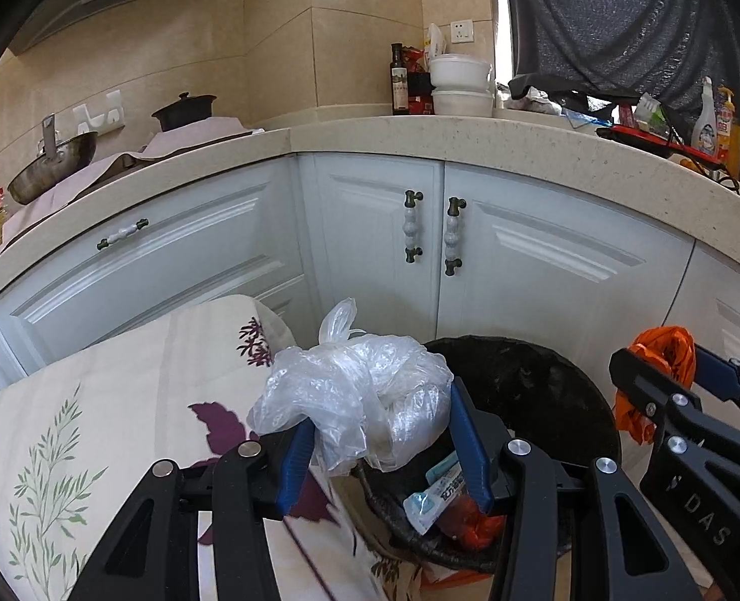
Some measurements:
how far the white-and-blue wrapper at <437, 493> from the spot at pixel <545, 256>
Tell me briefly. About 30.9cm.
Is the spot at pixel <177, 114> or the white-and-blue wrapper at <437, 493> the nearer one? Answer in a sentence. The white-and-blue wrapper at <437, 493> sits closer.
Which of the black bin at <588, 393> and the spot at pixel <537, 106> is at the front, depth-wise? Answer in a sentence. The black bin at <588, 393> is in front.
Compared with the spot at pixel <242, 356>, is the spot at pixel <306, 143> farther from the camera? Yes.
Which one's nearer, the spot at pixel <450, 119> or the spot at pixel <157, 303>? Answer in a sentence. That's the spot at pixel <450, 119>.
